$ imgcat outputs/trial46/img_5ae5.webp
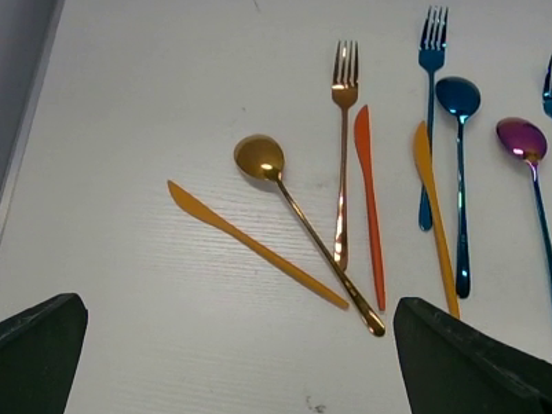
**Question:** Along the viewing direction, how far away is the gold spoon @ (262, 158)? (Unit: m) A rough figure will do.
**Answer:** 0.47

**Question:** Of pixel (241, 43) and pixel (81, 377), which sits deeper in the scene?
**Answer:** pixel (241, 43)

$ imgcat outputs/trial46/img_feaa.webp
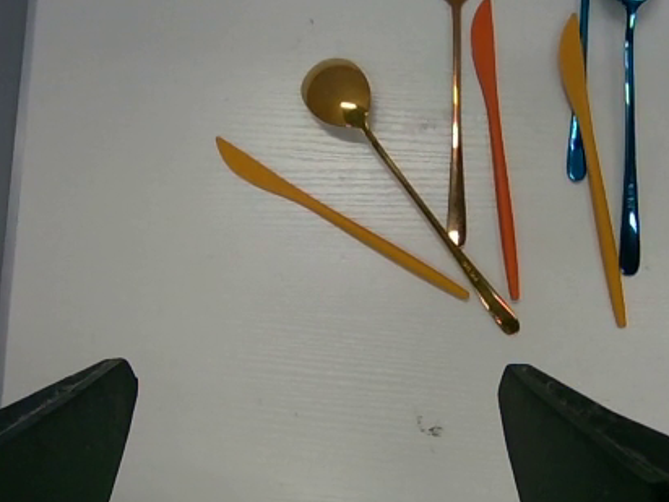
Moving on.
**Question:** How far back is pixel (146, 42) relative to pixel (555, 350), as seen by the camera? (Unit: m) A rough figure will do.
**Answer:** 0.07

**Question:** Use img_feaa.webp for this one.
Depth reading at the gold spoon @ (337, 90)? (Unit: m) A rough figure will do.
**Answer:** 0.40

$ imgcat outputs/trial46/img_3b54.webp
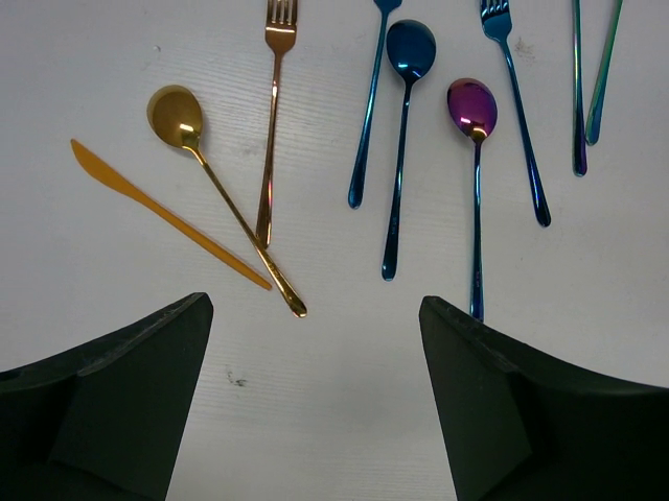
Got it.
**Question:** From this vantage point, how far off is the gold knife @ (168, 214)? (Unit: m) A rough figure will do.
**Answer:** 0.32

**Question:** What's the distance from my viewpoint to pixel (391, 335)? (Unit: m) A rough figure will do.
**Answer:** 0.34

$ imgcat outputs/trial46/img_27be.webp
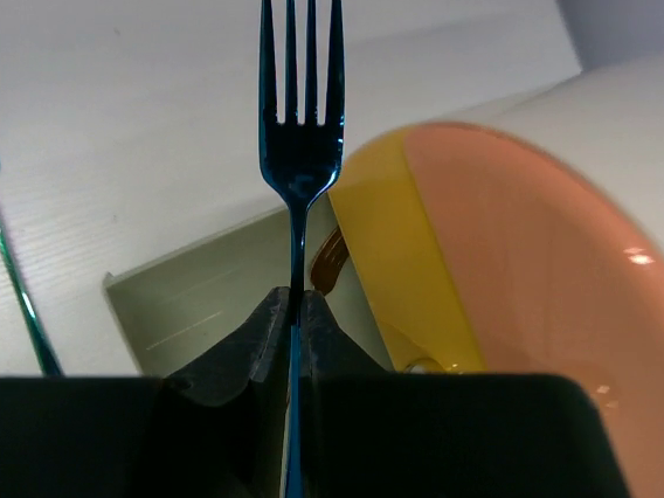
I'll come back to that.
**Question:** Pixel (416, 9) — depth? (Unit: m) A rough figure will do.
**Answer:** 0.40

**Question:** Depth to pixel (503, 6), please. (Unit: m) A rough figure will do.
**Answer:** 0.45

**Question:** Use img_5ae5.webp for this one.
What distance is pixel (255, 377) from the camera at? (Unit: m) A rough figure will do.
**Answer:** 0.41

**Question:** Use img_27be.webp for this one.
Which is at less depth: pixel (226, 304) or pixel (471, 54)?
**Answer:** pixel (226, 304)

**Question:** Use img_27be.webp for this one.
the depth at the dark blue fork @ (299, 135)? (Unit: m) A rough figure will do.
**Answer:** 0.13

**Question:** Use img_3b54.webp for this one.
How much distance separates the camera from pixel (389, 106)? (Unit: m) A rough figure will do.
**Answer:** 0.32

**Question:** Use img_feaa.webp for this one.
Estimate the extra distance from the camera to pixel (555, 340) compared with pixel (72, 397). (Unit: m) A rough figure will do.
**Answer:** 0.25

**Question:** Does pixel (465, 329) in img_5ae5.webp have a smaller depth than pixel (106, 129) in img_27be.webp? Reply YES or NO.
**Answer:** YES

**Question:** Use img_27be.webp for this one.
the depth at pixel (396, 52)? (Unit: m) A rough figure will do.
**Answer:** 0.39

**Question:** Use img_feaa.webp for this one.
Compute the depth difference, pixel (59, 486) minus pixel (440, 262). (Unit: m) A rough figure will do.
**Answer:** -0.27

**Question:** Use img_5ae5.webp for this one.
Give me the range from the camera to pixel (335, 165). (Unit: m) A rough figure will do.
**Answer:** 0.48

